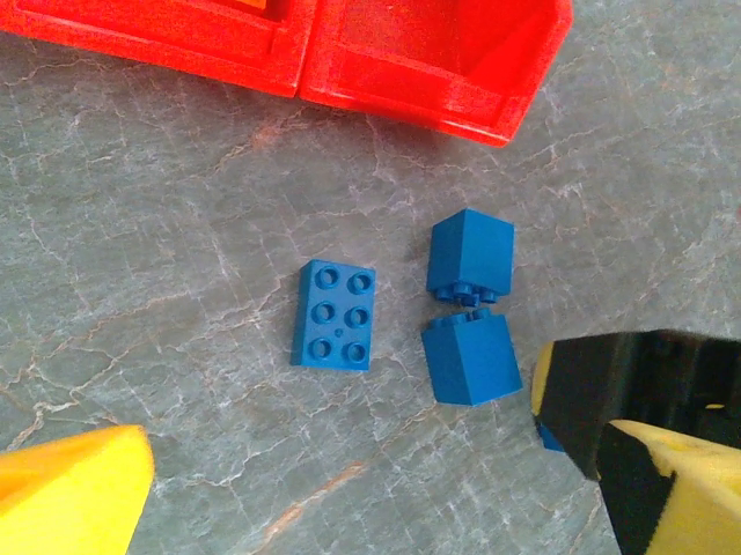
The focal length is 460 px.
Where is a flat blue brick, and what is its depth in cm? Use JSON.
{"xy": [336, 315], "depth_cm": 20.1}
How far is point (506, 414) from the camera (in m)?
0.254
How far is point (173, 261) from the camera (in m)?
0.200
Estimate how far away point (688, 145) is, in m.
0.378
